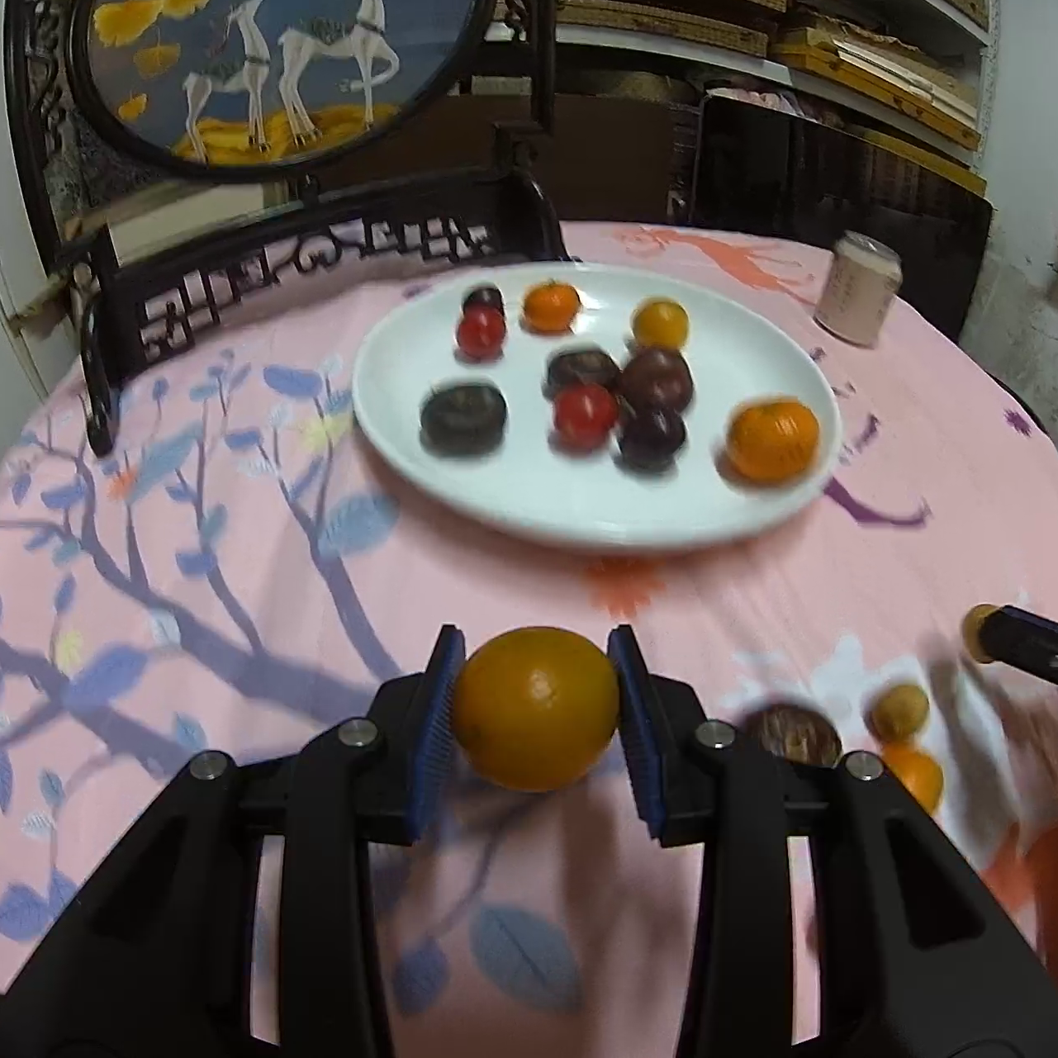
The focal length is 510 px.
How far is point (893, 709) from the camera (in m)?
0.145
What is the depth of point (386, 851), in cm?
12.5
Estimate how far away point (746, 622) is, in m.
0.184
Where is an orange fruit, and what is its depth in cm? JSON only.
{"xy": [535, 701], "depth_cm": 9.3}
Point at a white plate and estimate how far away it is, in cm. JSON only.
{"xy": [526, 489], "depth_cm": 22.0}
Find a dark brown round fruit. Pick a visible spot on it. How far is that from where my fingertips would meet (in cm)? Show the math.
Where the fingertips would meet: at (532, 640), depth ≈ 13.1 cm
Dark brown round fruit: at (462, 418), depth ≈ 21.8 cm
Ahead = object depth − fingertip depth = 21.8 − 13.1 = 8.7 cm
Right of the fingertips ≈ -3.1 cm
Down from the fingertips ≈ -7.4 cm
Straight-line distance = √(ahead² + right² + down²) = √(8.7² + (-3.1)² + (-7.4)²) = 11.8 cm
